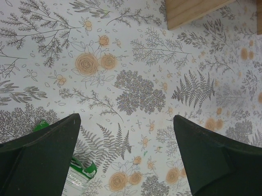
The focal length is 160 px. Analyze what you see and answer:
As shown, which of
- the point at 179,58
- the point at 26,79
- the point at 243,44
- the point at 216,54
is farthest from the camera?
the point at 243,44

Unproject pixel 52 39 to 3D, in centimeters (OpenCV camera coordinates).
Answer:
(-12.1, -9.7, 25.7)

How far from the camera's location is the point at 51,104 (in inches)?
10.25

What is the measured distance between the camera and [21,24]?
0.24m

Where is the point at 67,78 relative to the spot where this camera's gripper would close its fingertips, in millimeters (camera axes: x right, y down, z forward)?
(-100, -53, 120)

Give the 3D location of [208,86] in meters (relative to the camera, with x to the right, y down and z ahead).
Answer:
(0.216, -0.035, 0.429)

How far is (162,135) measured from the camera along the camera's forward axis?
1.207 ft

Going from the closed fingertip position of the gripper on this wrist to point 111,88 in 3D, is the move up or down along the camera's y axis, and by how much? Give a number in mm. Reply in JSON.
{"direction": "up", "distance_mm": 38}

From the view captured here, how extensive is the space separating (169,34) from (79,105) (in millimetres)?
253

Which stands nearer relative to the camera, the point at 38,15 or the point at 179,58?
the point at 38,15

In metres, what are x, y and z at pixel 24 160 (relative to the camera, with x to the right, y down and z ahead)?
(-0.046, 0.027, 0.070)

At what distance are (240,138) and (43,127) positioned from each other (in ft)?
1.88

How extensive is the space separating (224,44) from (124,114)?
363 millimetres

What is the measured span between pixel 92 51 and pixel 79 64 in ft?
0.11

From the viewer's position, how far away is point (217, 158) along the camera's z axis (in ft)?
0.26

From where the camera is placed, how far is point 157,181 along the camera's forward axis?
0.37m

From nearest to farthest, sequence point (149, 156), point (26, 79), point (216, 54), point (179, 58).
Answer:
point (26, 79)
point (149, 156)
point (179, 58)
point (216, 54)

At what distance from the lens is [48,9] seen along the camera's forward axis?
25.1cm

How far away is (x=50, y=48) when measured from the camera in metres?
0.26

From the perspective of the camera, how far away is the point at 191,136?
0.355ft

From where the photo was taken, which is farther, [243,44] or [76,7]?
[243,44]

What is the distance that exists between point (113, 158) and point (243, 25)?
0.54 m

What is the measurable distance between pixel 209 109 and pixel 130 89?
247mm

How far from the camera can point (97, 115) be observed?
296mm

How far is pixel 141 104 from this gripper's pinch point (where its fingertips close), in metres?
0.19

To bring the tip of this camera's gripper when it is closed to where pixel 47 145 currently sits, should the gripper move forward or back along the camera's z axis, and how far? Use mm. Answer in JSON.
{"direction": "back", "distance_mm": 59}

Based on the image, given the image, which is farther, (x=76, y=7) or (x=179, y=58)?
(x=179, y=58)
